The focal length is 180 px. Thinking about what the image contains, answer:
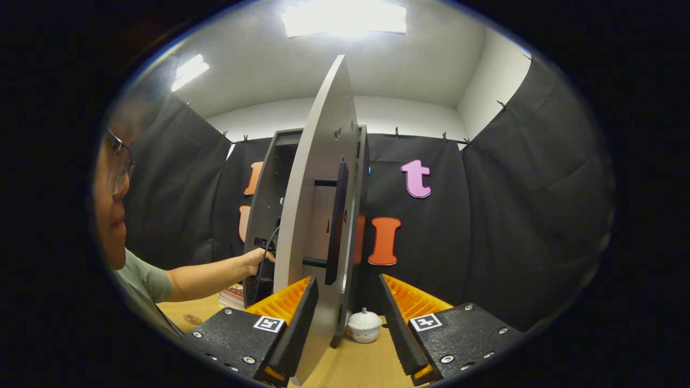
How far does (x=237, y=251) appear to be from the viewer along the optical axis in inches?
29.16

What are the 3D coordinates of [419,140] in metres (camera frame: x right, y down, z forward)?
(0.404, -0.362, 0.856)

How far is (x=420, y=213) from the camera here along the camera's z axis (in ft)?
2.429

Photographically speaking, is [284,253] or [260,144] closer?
[284,253]

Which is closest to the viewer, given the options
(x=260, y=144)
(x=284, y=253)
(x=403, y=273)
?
(x=284, y=253)

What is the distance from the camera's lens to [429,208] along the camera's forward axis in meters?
0.739

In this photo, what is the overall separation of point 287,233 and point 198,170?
1153 mm

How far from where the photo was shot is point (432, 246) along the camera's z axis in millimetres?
684

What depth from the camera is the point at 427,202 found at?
2.462 feet

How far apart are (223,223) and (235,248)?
0.589 ft

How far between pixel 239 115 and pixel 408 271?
8.372ft

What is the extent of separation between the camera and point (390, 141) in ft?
2.877

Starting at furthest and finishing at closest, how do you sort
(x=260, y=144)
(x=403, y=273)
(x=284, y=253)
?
(x=260, y=144), (x=403, y=273), (x=284, y=253)

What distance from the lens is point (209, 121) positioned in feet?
5.846

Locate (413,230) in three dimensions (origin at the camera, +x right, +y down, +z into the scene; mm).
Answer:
(301, 165, 721)

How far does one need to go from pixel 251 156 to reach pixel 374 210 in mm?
788

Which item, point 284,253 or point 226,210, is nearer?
point 284,253

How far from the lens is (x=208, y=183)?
0.851 m

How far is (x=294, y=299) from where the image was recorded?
0.325ft

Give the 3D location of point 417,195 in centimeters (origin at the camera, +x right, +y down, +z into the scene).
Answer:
(33.4, -1.6, 76.6)

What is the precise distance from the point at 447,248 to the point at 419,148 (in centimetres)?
59.4

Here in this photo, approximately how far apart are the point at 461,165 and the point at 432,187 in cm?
24.9
